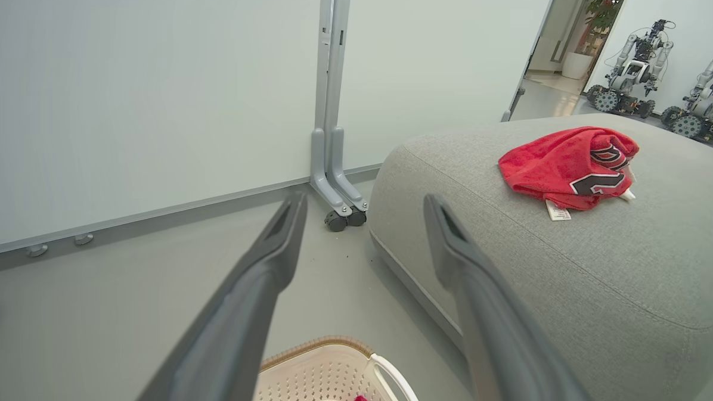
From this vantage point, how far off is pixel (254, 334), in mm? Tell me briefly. Depth: 66 millimeters.
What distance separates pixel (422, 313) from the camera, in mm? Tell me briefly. 646 millimeters, roughly.
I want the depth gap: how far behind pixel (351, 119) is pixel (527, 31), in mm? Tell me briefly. Roughly 260 millimeters farther from the camera.
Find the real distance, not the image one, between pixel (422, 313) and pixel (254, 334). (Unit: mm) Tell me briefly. About 641 millimeters, straight-line.
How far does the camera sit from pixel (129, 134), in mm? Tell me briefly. 582 millimeters or so.
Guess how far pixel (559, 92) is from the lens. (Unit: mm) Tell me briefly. Roughly 3554 millimeters.
